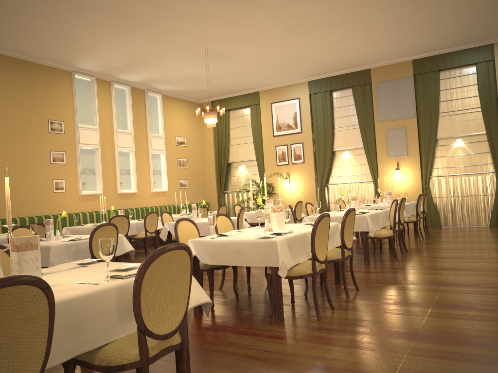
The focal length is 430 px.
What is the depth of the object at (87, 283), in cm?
229.5
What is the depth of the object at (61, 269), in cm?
283.2
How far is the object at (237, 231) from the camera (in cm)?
488.9
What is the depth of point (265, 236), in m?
4.026
